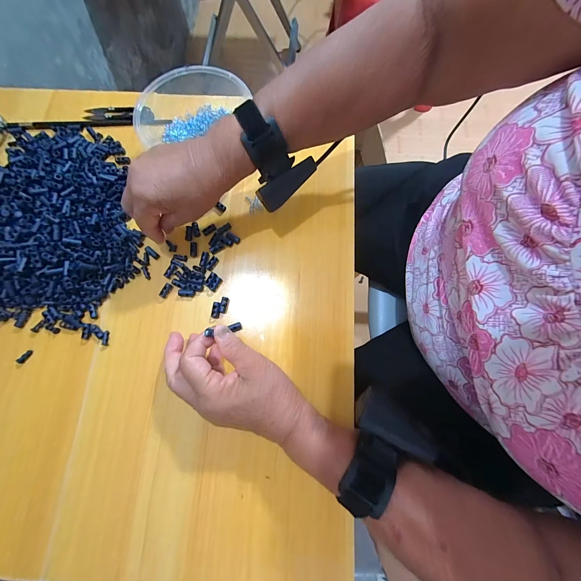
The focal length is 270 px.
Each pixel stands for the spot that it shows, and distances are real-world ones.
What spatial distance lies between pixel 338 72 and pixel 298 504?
414 millimetres

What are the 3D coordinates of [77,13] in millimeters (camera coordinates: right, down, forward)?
(-480, -626, 603)

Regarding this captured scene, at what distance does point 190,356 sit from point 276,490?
0.167 meters

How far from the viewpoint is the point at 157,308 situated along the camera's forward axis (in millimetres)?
323

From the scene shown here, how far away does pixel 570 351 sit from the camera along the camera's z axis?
0.155 m

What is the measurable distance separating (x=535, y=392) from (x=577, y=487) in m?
0.057

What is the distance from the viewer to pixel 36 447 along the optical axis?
0.291m

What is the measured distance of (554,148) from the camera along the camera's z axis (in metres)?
0.161

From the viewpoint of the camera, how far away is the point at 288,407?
0.778 feet

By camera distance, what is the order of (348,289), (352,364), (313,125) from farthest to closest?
1. (348,289)
2. (352,364)
3. (313,125)

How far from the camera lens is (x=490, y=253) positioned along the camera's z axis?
20.7 cm

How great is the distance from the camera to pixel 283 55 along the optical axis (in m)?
1.120

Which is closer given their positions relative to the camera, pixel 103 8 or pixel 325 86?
pixel 325 86

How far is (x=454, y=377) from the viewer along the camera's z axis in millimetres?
277

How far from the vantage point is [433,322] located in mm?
287

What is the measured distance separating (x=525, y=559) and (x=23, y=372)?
49.3cm

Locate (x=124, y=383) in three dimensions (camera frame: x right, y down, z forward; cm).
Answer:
(-19.1, 10.7, 30.8)

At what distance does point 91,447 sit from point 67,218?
0.267 meters

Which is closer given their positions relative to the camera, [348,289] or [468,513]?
[468,513]

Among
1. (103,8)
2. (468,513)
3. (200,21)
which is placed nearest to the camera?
(468,513)

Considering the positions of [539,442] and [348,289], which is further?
[348,289]

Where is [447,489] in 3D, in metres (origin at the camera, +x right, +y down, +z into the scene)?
(0.124, 0.158, 0.211)

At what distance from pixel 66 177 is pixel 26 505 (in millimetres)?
373
